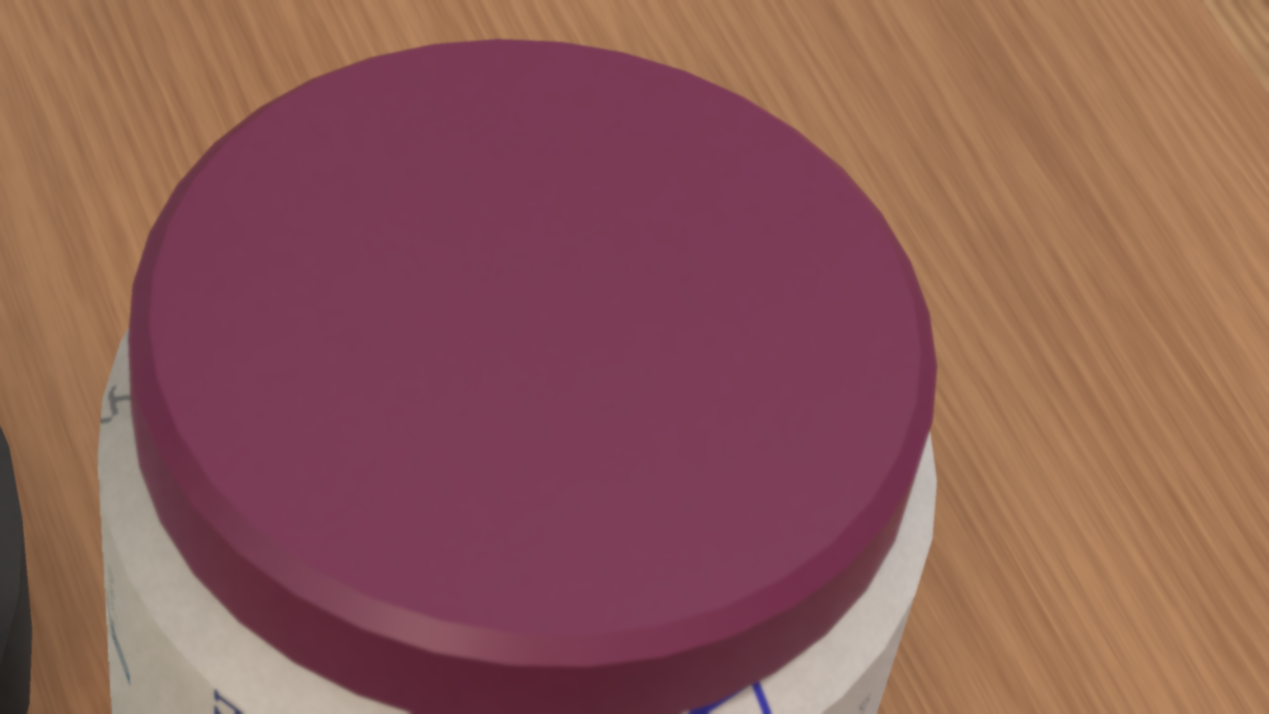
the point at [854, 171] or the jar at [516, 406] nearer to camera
The jar at [516, 406], by the look of it.

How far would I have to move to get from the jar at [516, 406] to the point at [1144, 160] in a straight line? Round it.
It comes to 25 cm.

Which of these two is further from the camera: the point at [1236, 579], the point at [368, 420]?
That's the point at [1236, 579].

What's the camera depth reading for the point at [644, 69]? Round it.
That's 30 cm.

